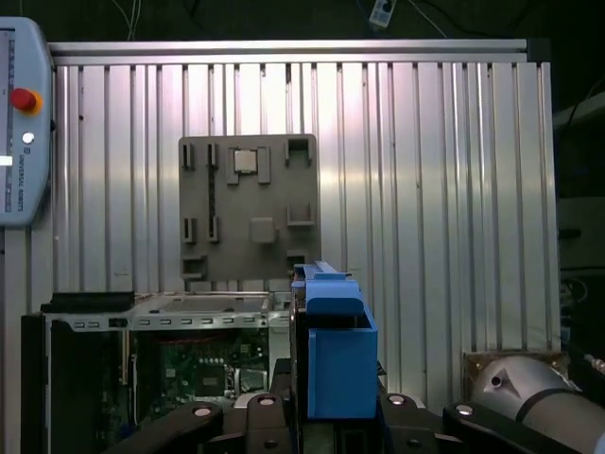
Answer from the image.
Would the grey parts tray @ (251, 207) go between two walls 30cm apart? Write 1 for yes and 0 for no.
1
For this image, determine the depth of the green board @ (203, 374). Give it in centimetres. Tell me briefly.
The green board @ (203, 374) lies at roughly 54.6cm from the camera.
Estimate how far from the lens the grey parts tray @ (251, 207) is. Give it in centimetres. Answer in a sentence.
Seen from the camera, the grey parts tray @ (251, 207) lies at a depth of 56.5cm.
Roughly how far is the case @ (142, 368) from the green board @ (203, 374) in the actual scene, in centimetres? Answer in a sentence.
The distance separating the case @ (142, 368) and the green board @ (203, 374) is roughly 9.2cm.
So how far away from us is the case @ (142, 368) in this picture, in centimetres? Answer in a sentence.
From where the picture was taken, the case @ (142, 368) is about 48.8cm away.
